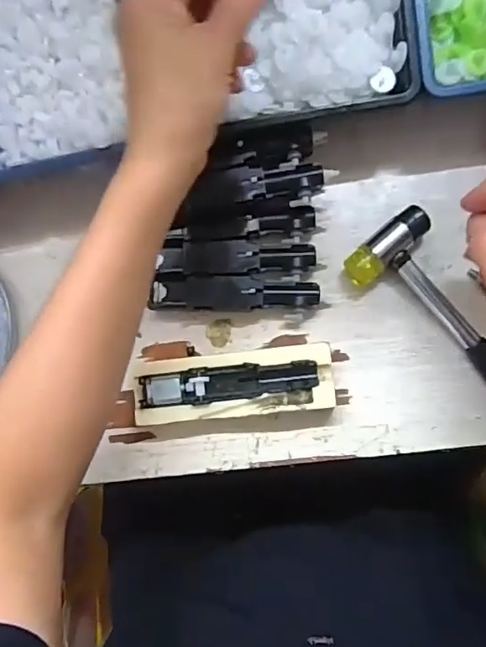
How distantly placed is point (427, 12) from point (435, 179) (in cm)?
10.2

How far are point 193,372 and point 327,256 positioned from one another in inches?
5.13

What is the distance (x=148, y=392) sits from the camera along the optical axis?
355 mm

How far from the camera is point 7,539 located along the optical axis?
9.61 inches

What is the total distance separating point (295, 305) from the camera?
0.376m

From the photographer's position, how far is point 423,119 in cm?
41.2

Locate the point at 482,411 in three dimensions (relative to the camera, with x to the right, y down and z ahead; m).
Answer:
(0.172, 0.065, 0.377)

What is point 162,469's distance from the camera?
1.236 feet

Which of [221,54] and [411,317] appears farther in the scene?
[411,317]

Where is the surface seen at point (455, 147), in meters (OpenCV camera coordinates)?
(0.159, -0.130, 0.418)

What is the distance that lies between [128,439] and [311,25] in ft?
0.976

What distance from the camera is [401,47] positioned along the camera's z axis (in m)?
0.351

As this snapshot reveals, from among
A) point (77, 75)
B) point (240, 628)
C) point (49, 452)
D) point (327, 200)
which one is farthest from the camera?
point (327, 200)

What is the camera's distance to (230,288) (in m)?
0.377

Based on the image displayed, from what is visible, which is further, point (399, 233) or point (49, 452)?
point (399, 233)

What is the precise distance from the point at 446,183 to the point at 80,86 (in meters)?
0.259

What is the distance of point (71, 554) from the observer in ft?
2.143

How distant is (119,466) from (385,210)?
268 millimetres

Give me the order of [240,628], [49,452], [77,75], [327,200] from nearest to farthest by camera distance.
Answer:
[49,452]
[240,628]
[77,75]
[327,200]

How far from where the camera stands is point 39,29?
35.4 cm

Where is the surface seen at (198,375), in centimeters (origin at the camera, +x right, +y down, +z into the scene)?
(-3.1, 3.7, 36.2)

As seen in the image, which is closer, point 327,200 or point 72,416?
point 72,416

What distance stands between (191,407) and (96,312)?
0.377 ft
